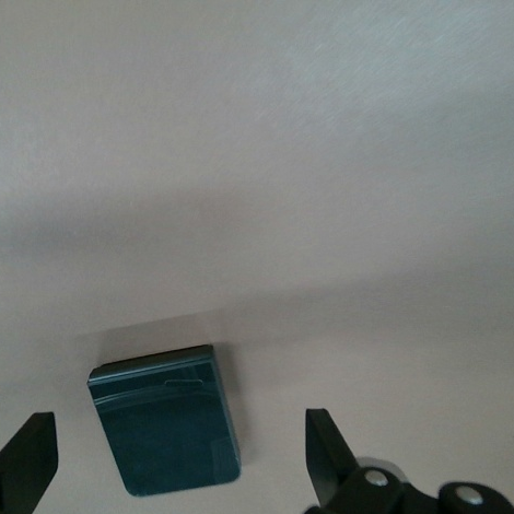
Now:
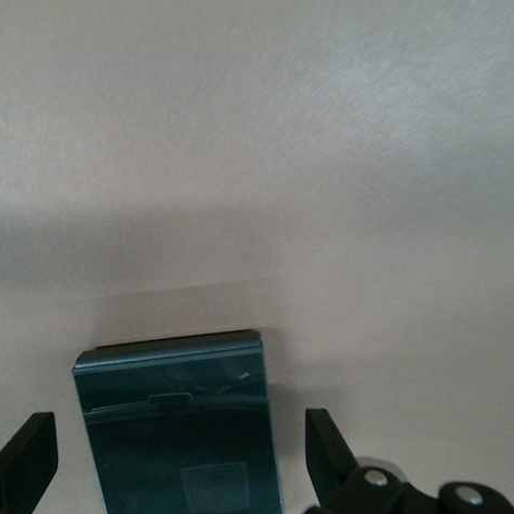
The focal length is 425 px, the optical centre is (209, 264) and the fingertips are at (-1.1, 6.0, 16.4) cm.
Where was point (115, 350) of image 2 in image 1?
[114, 366]
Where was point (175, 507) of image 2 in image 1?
[167, 470]
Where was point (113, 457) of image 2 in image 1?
[121, 438]
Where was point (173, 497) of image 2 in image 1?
[162, 461]
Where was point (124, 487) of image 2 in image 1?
[130, 457]
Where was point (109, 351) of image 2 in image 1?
[111, 367]
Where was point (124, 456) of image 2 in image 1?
[128, 437]
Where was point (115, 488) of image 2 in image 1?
[124, 459]
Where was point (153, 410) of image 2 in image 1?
[147, 398]
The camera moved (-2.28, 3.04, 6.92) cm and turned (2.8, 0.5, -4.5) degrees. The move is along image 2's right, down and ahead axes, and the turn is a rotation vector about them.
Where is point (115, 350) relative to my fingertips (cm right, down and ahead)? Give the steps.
Match in image 1: (114, 366)
Lens distortion: small
With the camera's turn undone = (114, 366) rotated by (-2.8, -0.5, 4.5) degrees = (100, 380)
Shift in y = 380 - 350 = 30 px
Pixels from centre = 380 - 264 = 116 px
Depth = (focal length × move down - pixels from centre × move ahead) / shift = (425 × 3.04 - 116 × 6.92) / 30 = (1292 - 802.72) / 30 = 489.28 / 30 = 16.3 cm
Right of the camera = (x - centre x) × depth / focal length = (115 - 209) × 16.3 / 425 = -3.6 cm
Down from the camera = (y - centre y) × depth / focal length = (350 - 264) × 16.3 / 425 = 3.3 cm
From the fingertips = (right, down, depth) - fingertips = (-3.6, 3.3, 16.3) - (-1.1, 6.0, 16.4) = (-2.5, -2.7, -0.1) cm
Would closing now pinch that exact spot? no
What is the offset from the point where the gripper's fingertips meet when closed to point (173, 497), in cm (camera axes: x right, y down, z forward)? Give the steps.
Match in image 1: (162, 461)
Lens distortion: small
With the camera's turn undone = (162, 461) rotated by (-2.8, -0.5, 4.5) degrees = (141, 482)
Shift in x = 141 - 173 = -32 px
Pixels from centre = 141 - 209 = -68 px
Depth = (focal length × move right - pixels from centre × move ahead) / shift = (425 × (-2.28) - (-68) × 6.92) / (-32) = (-969 - (-470.56)) / (-32) = -498.44 / (-32) = 15.6 cm
Right of the camera = (x - centre x) × depth / focal length = (173 - 209) × 15.6 / 425 = -1.3 cm
Down from the camera = (y - centre y) × depth / focal length = (497 - 264) × 15.6 / 425 = 8.6 cm
From the fingertips = (right, down, depth) - fingertips = (-1.3, 8.6, 15.6) - (-1.1, 6.0, 16.4) = (-0.2, 2.6, -0.8) cm
Would closing now pinch that exact spot? no
